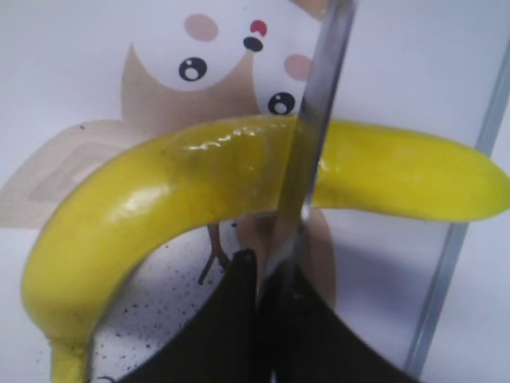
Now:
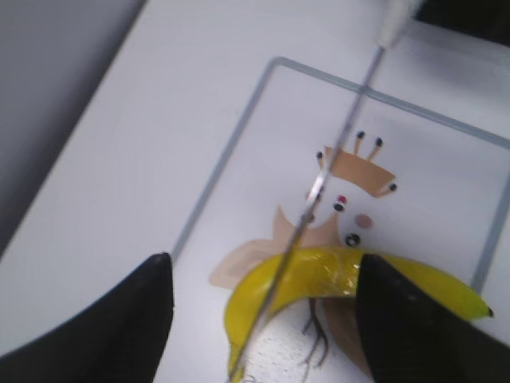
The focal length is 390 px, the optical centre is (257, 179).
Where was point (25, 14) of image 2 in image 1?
out of view
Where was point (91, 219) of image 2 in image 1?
out of view
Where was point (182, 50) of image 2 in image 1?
out of view
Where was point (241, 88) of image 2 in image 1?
out of view
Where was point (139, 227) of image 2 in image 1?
out of view
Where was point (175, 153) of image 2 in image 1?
out of view
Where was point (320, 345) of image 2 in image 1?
hidden
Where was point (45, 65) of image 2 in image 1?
out of view
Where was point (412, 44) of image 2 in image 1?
out of view
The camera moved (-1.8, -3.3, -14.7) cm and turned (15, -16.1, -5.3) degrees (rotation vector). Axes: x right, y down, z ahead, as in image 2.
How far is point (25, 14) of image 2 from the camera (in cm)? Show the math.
In image 1: out of view, so can't triangulate
Depth ≈ 32.8 cm
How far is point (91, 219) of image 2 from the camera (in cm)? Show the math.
In image 1: out of view, so can't triangulate
Depth ≈ 33.8 cm
